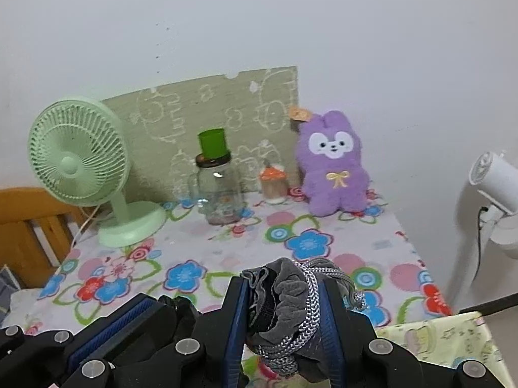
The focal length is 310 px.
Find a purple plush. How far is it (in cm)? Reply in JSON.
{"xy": [328, 149], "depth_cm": 60.2}
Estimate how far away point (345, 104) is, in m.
0.655
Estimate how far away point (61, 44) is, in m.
0.526
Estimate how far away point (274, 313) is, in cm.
11.7
